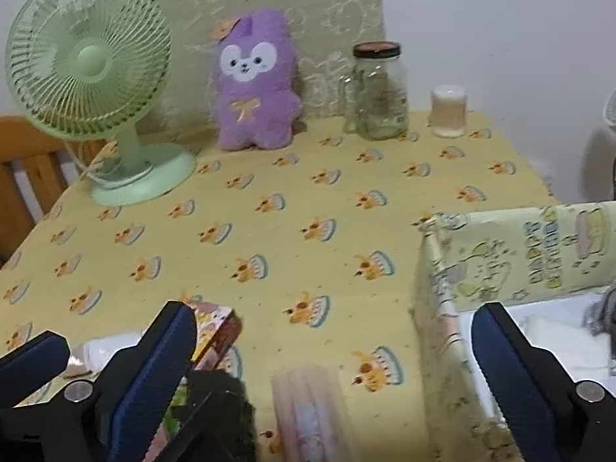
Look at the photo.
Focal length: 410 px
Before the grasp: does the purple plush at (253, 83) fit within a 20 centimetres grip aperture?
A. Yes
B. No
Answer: A
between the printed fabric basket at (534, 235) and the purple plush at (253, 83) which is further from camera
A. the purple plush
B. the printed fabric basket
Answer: A
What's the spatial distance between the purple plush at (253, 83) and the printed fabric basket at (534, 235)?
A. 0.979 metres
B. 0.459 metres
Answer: B
